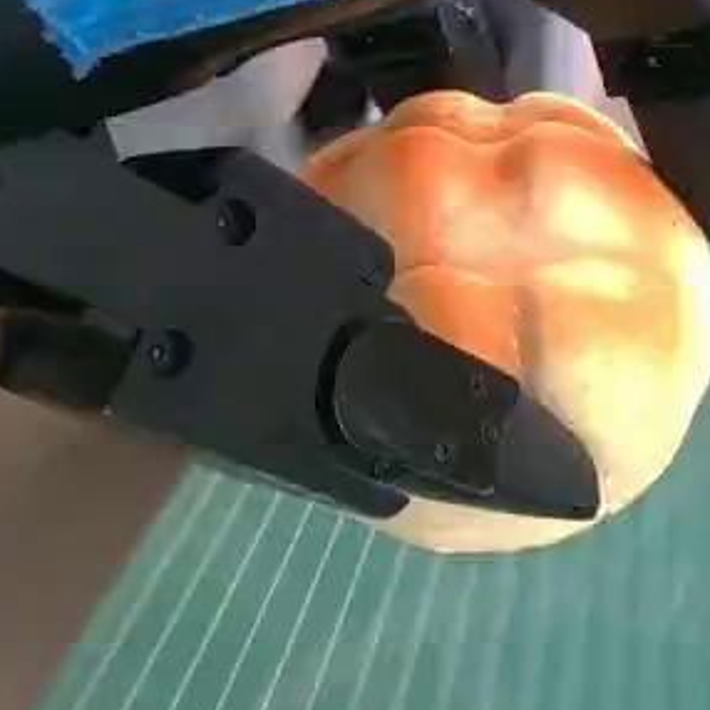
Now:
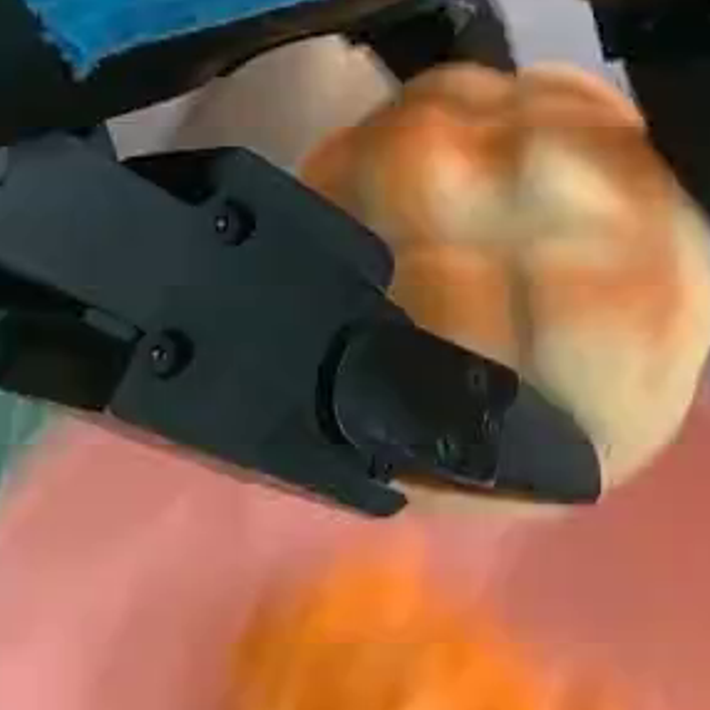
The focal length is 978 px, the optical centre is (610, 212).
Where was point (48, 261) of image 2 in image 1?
on the gripper
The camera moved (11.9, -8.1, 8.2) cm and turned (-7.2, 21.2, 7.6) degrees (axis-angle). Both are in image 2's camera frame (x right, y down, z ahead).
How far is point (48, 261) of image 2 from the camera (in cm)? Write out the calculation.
Same point in image 1: it moves with the camera, so can't triangulate
Depth ≈ 6.9 cm
